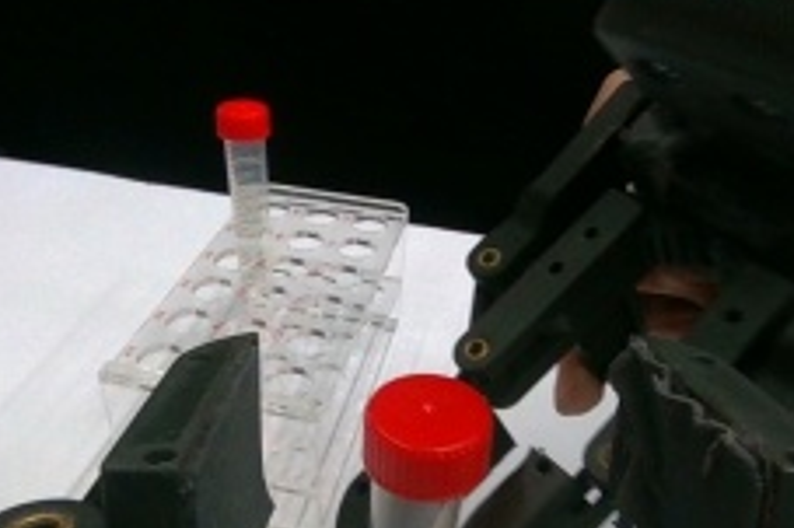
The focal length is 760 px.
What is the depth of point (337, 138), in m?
0.982
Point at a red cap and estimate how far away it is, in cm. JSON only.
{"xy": [428, 417], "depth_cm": 12.4}
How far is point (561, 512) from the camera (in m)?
0.136
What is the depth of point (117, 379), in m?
0.263
